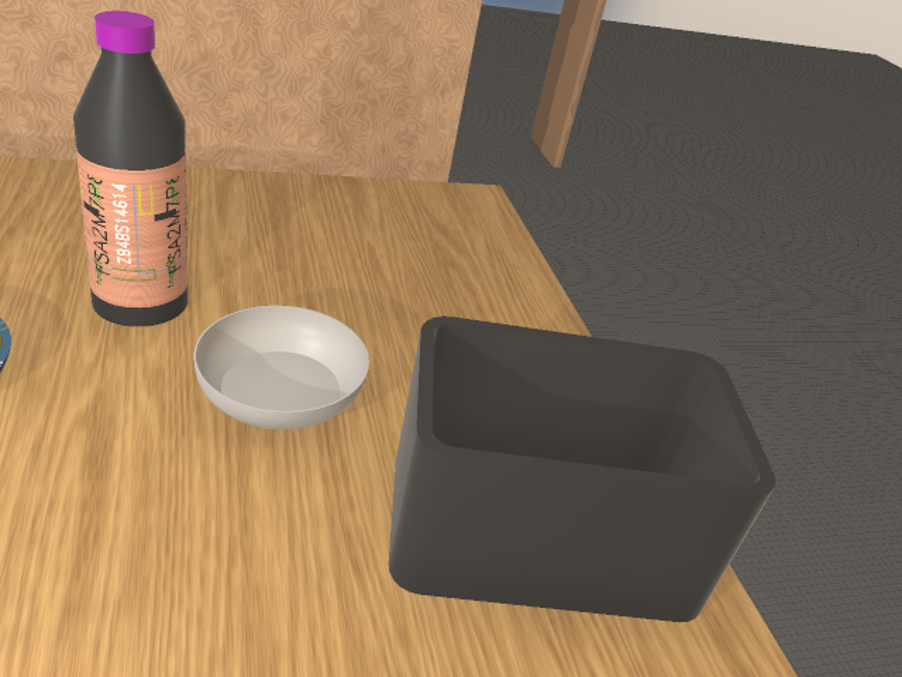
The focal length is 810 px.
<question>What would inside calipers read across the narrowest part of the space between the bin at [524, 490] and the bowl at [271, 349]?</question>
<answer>Around 0.03 meters</answer>
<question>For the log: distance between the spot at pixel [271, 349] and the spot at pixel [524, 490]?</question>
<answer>Around 0.23 meters</answer>
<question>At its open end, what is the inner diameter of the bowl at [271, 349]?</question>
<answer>Around 0.10 meters</answer>
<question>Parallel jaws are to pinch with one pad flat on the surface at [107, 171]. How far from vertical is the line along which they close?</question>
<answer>Around 89°</answer>
